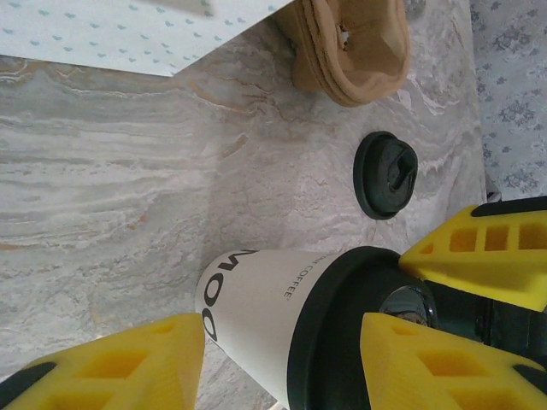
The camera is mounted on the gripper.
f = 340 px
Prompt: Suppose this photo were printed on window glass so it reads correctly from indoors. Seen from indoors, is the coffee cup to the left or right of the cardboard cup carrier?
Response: left

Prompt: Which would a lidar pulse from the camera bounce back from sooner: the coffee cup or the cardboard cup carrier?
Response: the coffee cup

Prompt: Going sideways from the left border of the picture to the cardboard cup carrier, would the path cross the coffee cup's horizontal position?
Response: yes

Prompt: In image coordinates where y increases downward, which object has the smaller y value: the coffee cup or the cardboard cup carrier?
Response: the cardboard cup carrier

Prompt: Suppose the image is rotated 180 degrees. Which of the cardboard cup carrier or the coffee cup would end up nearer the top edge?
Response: the coffee cup

